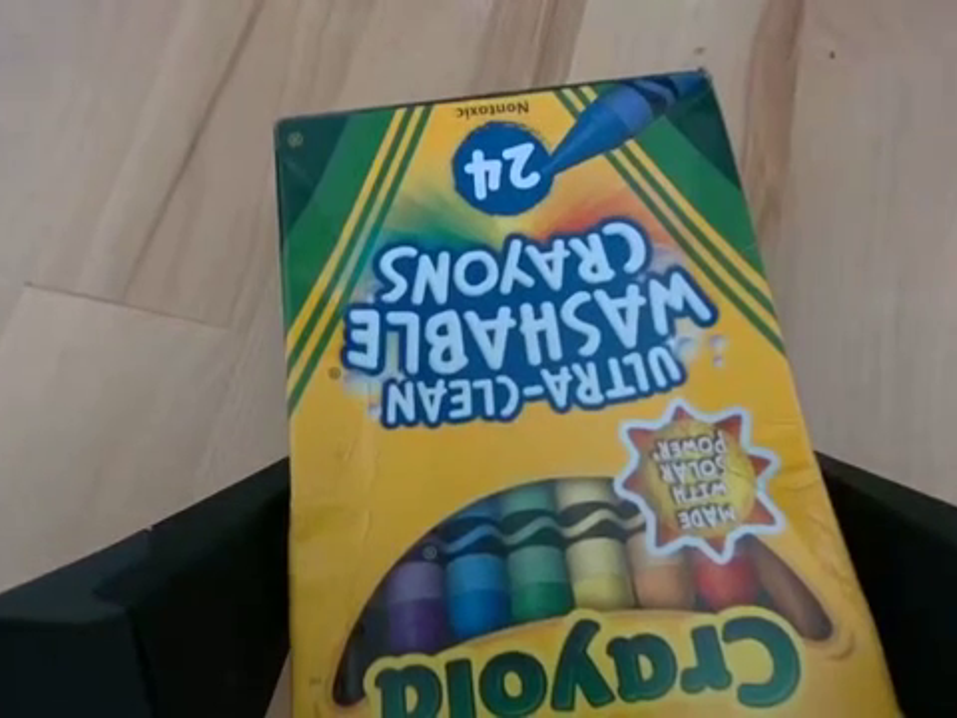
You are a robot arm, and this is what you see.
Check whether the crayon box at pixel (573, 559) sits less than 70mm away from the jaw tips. yes
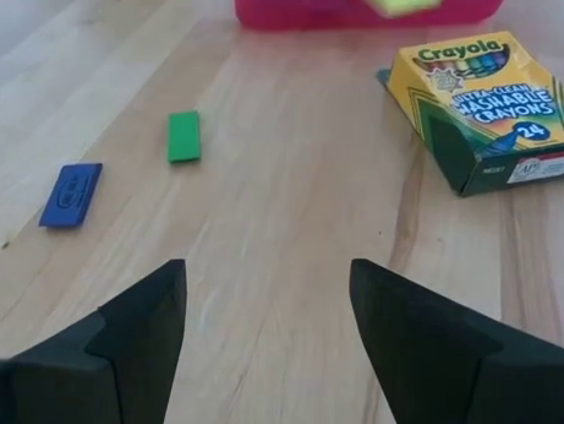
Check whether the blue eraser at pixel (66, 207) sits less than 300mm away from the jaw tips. yes
